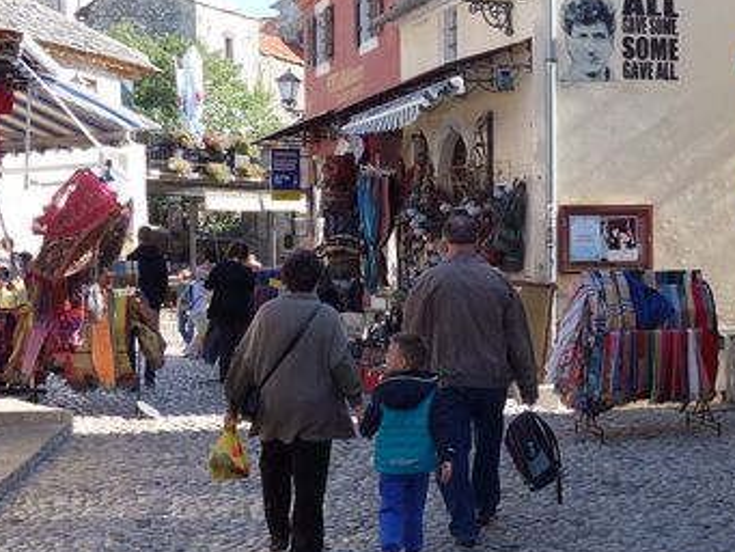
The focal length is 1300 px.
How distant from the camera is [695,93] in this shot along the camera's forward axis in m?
14.3

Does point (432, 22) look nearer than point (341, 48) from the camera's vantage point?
Yes

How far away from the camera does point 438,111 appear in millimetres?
17297

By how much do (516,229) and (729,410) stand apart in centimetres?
354

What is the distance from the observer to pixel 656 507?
7.90 meters

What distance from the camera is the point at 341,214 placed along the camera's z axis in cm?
1852

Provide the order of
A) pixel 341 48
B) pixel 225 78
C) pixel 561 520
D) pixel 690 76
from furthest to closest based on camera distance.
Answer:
pixel 225 78 > pixel 341 48 > pixel 690 76 > pixel 561 520

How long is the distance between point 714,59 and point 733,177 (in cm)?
136

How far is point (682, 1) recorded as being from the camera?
1429cm

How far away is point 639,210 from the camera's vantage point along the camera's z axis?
46.5ft

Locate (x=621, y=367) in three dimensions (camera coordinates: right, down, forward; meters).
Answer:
(2.04, 0.74, 10.31)

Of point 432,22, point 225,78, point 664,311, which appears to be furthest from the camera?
point 225,78

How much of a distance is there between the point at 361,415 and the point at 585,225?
26.7 feet

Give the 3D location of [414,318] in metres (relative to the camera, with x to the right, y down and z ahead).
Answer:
(0.26, 0.23, 7.04)

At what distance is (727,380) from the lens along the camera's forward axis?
41.4 feet

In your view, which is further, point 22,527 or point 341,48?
point 341,48

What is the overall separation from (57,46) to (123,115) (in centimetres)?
763

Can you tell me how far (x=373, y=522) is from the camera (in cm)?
770

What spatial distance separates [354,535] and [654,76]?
8.42 m

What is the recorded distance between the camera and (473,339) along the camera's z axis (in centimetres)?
690

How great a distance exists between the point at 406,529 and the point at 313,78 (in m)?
19.9

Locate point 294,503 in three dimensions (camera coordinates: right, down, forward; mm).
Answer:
(-386, 1228, 7164)
